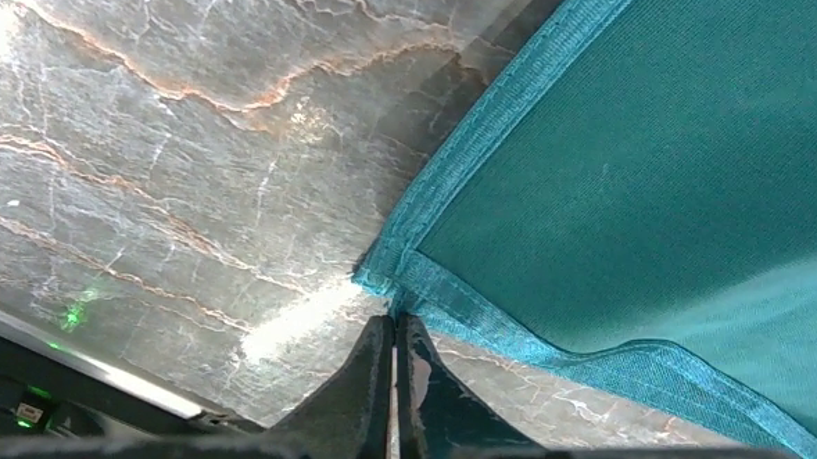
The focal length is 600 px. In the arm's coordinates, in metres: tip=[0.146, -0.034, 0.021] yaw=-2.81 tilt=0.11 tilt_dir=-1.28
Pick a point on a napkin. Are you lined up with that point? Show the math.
Napkin: pixel (720, 185)
Going straight down, the gripper lands at: (394, 293)
Gap right in the picture ≈ 0.074 m
Gap up in the picture ≈ 0.035 m
Picture right, in the arm's axes = (cos(yaw), sin(yaw)) = (cos(-2.81), sin(-2.81)) = (-0.946, -0.326)
Picture up, in the arm's axes = (-sin(yaw), cos(yaw)) = (0.326, -0.946)
Move = gap right · picture right + gap up · picture up = 0.074 · (-0.946, -0.326) + 0.035 · (0.326, -0.946) = (-0.059, -0.057) m
New position = tip + move = (0.146, -0.034) + (-0.059, -0.057) = (0.087, -0.091) m
Distance to move = √((-0.059)² + (-0.057)²) = 0.082 m
Lined up (within 0.02 m)? 0.082 ≥ 0.02, so no
